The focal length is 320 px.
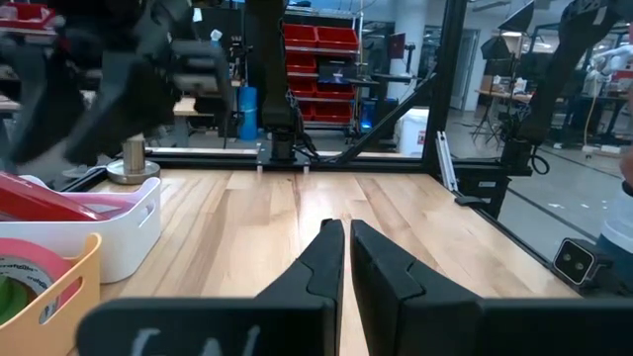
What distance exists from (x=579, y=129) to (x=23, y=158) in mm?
5578

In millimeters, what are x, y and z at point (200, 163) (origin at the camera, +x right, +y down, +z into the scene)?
(-277, -40, 746)

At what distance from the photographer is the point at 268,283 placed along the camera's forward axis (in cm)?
37.0

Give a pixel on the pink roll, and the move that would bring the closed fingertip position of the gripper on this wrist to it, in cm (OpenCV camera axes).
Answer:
[25,267], offset (-26.3, 5.6, 16.3)

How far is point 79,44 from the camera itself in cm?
22.4

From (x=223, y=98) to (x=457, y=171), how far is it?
675mm

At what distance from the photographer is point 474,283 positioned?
1.285ft

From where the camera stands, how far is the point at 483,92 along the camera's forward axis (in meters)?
3.983

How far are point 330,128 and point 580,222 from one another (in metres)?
2.771

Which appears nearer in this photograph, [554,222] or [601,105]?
[554,222]

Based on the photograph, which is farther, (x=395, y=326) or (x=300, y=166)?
(x=300, y=166)

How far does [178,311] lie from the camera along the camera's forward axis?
34 millimetres

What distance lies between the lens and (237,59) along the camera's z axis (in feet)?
12.676

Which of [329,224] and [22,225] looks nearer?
[329,224]

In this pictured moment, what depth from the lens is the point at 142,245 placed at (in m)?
0.395

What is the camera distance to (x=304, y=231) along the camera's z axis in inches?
19.29

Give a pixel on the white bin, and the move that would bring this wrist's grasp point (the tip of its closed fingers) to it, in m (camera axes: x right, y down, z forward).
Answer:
(129, 232), offset (-0.225, 0.040, 0.250)

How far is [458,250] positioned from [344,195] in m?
0.244

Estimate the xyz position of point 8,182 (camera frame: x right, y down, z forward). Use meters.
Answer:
(-0.325, 0.002, 0.331)
